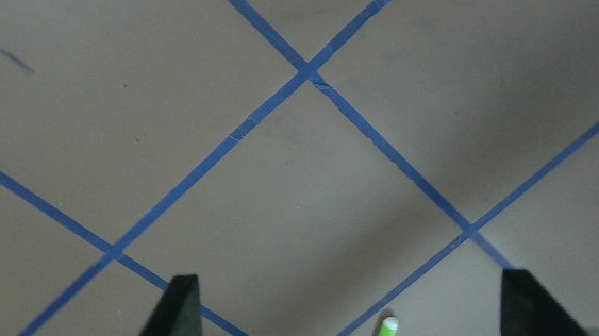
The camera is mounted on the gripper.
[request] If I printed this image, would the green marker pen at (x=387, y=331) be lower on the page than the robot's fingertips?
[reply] yes
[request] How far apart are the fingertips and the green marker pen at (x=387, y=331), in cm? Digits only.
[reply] 39.3
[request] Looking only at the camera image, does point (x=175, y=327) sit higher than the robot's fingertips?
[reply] no
